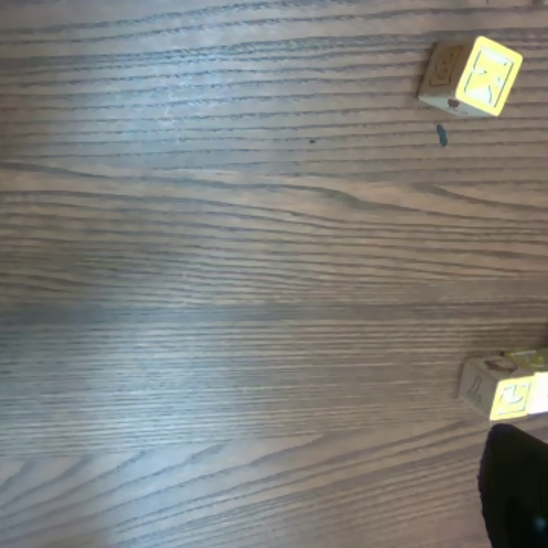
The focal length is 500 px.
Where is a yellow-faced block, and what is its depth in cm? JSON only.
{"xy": [474, 67], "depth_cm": 23.4}
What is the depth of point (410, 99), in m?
0.263
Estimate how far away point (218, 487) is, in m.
0.313
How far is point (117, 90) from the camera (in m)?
0.226
